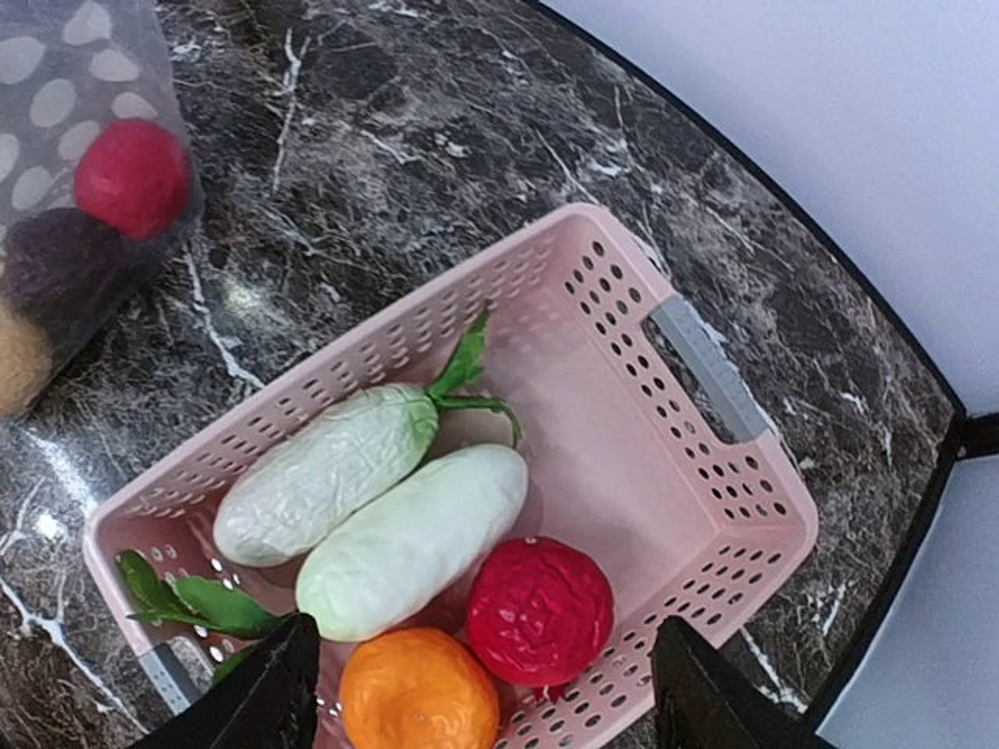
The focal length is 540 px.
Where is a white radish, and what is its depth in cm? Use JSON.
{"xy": [380, 568], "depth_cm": 22.1}
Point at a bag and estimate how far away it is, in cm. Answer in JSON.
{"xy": [99, 180], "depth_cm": 19.9}
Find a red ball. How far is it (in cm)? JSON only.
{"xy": [133, 175], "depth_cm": 21.6}
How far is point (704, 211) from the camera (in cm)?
35.6
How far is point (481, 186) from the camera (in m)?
0.337
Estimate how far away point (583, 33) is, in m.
0.395
